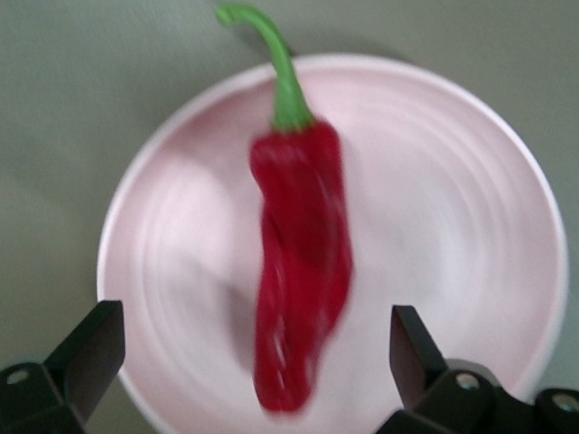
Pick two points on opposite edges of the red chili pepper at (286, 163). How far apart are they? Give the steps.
Physical size ≈ 15.7 cm
Edge pixels: (273, 24), (310, 394)
Apparent size = √((310 - 273)² + (394 - 24)²) = 372 px
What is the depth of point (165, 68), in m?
0.197
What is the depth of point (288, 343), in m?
0.188
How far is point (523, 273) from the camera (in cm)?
20.0
